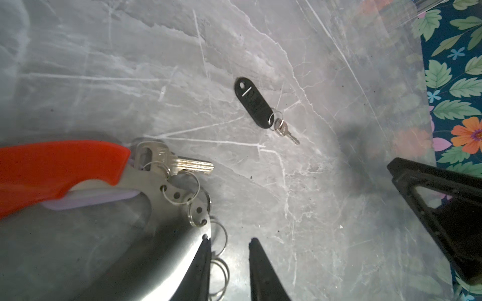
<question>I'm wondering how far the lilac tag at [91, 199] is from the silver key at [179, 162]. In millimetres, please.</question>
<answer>51</answer>
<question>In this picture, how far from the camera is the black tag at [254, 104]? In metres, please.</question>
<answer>0.150</answer>
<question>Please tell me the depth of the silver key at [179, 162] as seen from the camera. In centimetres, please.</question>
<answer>11.6</answer>
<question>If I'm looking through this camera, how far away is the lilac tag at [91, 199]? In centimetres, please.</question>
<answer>9.2</answer>
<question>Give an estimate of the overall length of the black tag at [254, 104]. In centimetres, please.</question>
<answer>4.9</answer>
